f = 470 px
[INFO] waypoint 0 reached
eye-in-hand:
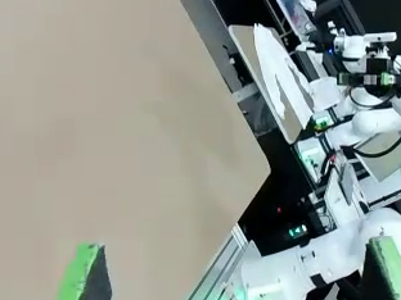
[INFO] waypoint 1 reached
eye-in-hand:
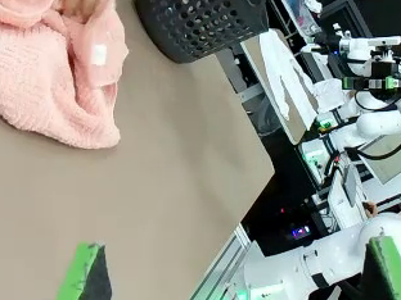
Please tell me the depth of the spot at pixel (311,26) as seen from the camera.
Estimated at 382.6 centimetres.
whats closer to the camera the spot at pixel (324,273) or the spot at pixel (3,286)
I'd say the spot at pixel (3,286).
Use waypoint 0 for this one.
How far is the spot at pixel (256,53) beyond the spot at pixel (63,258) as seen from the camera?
That's about 161.2 centimetres.
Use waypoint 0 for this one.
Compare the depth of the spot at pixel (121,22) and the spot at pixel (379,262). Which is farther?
The spot at pixel (121,22) is farther.
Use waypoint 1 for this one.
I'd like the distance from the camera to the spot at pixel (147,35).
Somewhere near 88.3 centimetres.
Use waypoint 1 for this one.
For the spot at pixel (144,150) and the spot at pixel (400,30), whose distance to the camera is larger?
The spot at pixel (400,30) is deeper.
